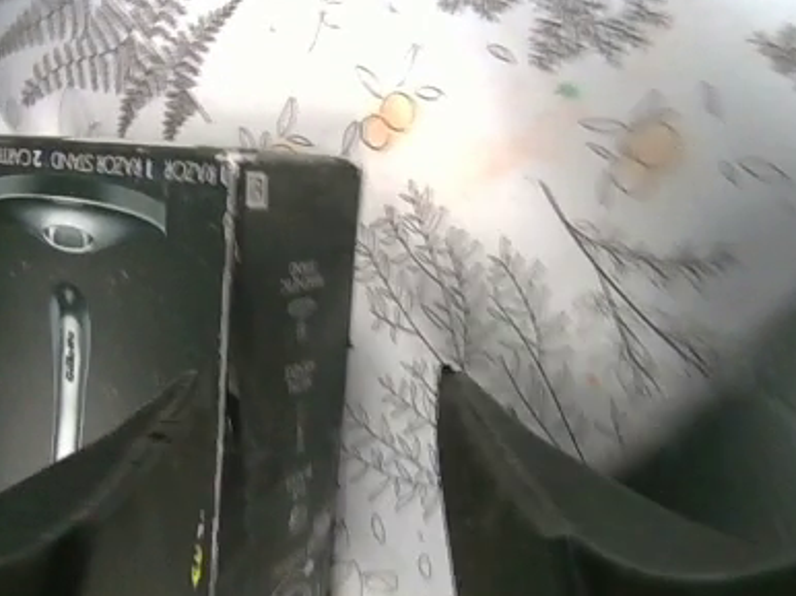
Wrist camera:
(1) Would turning the camera left swing it away from or toward the floral cloth at column 634, row 40?
Solution: away from
(2) Would turning the camera to the right make the box at column 108, row 269 drift toward the edge of the frame?
Solution: yes
